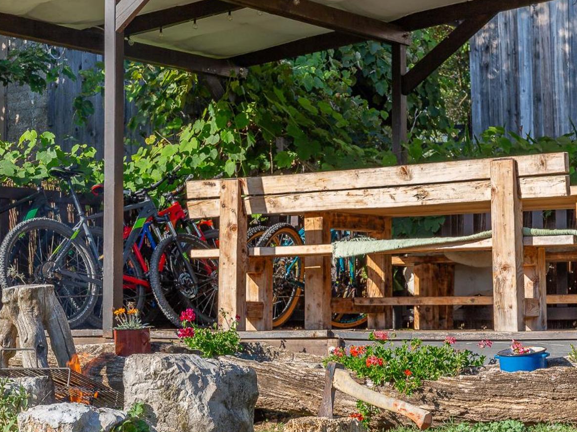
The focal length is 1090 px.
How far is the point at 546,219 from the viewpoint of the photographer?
963cm

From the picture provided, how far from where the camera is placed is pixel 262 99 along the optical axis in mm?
11564

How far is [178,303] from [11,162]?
6.91 feet

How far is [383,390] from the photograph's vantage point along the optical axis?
6355mm

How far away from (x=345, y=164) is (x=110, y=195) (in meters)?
3.29

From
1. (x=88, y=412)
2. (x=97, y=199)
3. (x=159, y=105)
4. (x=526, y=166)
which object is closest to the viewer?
(x=88, y=412)

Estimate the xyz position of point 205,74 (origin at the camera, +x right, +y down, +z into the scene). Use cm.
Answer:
(-87, -148, 1146)

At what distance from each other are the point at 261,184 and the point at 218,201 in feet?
1.37

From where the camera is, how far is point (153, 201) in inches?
400

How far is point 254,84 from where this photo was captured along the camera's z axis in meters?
11.5

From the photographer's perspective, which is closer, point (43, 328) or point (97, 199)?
point (43, 328)

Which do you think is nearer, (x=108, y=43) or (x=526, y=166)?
(x=526, y=166)

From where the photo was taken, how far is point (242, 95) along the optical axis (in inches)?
454

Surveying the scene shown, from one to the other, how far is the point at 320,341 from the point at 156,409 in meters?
1.61

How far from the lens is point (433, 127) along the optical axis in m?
15.6

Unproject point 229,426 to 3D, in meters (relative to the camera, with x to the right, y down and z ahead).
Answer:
(-0.32, 1.15, 5.95)

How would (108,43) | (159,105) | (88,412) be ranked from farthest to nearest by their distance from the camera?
1. (159,105)
2. (108,43)
3. (88,412)

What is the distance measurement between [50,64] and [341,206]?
35.6ft

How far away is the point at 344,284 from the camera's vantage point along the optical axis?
10.6 m

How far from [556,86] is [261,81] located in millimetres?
4359

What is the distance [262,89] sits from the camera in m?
11.6

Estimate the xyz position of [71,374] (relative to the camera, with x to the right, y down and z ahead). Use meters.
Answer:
(-1.38, 1.01, 6.94)

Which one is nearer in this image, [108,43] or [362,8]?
[108,43]
